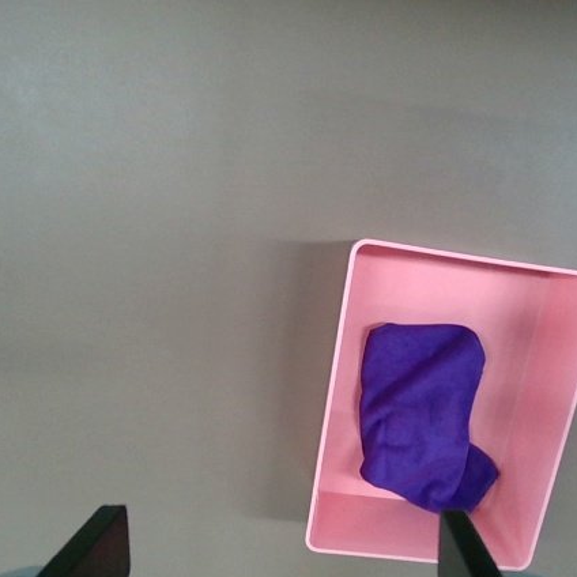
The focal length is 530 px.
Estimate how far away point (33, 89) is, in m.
0.512
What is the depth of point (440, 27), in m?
0.512
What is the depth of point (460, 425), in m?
0.593
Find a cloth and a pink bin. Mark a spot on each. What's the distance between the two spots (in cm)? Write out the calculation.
Cloth: pixel (421, 407), depth ≈ 58.5 cm
Pink bin: pixel (554, 393), depth ≈ 53.9 cm
Difference in the image plane ≈ 13.1 cm
Depth difference = 58.5 - 53.9 = 4.6 cm
Total distance = sqrt(difference in the image plane^2 + depth difference^2) = sqrt(13.1^2 + 4.6^2) = 13.9 cm
